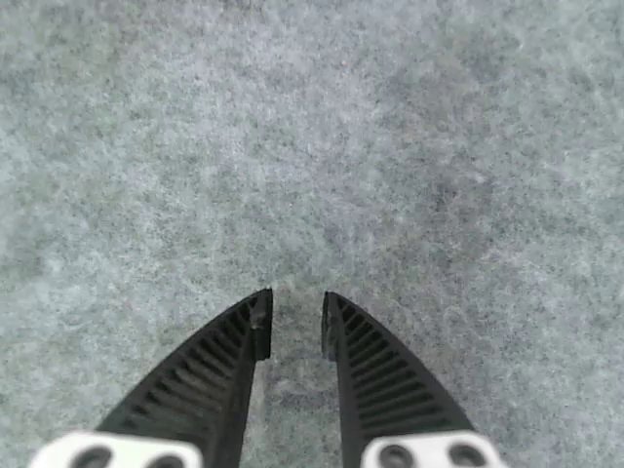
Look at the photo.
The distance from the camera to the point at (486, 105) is 0.147 metres.
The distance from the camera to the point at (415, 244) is 0.141 metres.
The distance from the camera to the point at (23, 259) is 0.131 metres.
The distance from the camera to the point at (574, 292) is 0.144 metres.
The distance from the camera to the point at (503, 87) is 0.148 metres.
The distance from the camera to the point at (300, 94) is 0.144 metres.
